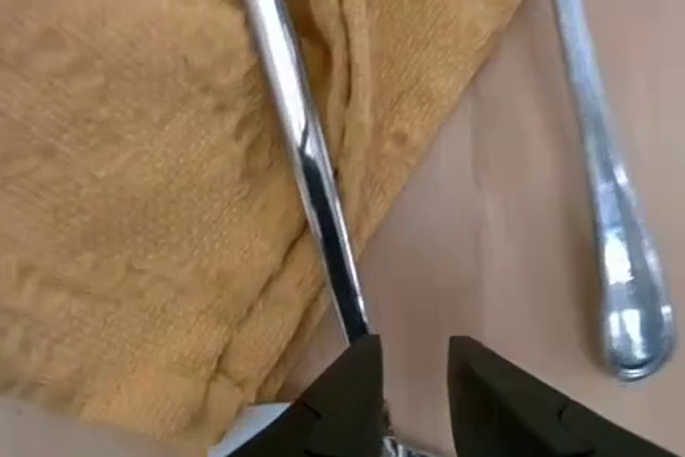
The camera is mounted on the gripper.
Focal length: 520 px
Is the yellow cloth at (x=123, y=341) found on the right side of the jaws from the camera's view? No.
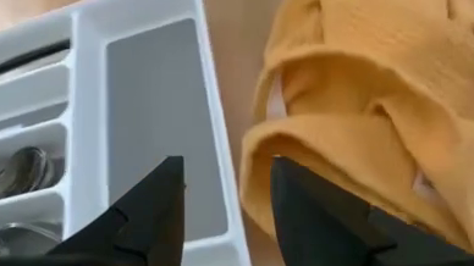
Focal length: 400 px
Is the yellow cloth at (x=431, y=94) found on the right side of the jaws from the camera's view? Yes.
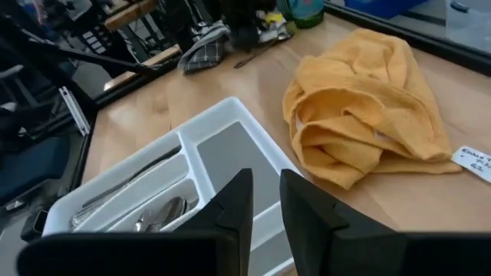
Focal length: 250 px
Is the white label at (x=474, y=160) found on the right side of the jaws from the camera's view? Yes.
